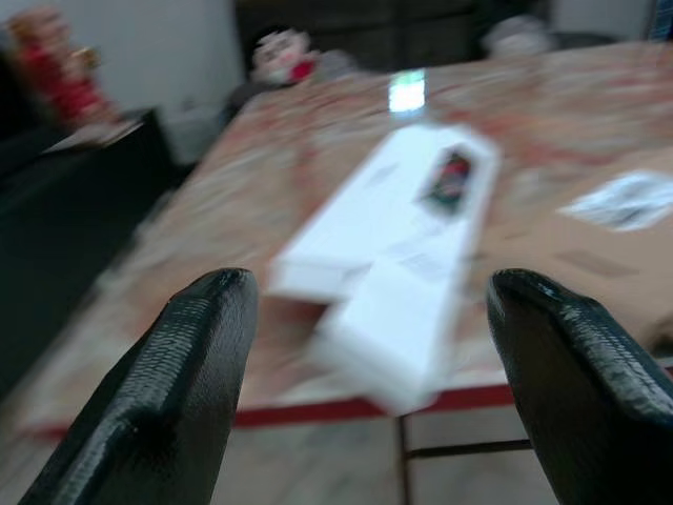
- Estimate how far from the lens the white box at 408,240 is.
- The white box at 408,240 is at a depth of 11.2 inches.
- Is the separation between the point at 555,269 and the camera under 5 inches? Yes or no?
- No.
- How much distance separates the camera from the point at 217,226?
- The depth of the point at 217,226 is 16.0 inches.
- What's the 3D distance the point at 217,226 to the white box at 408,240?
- From the point at 217,226 to the white box at 408,240 it is 8.0 inches.
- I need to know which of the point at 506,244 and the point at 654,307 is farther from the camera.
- Of the point at 506,244 and the point at 654,307, the one sitting further away is the point at 506,244.
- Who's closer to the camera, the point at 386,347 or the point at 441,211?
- Between the point at 386,347 and the point at 441,211, the one that comes first in depth is the point at 386,347.
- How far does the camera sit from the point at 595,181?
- Along the camera's viewing axis, the point at 595,181 is 14.5 inches out.
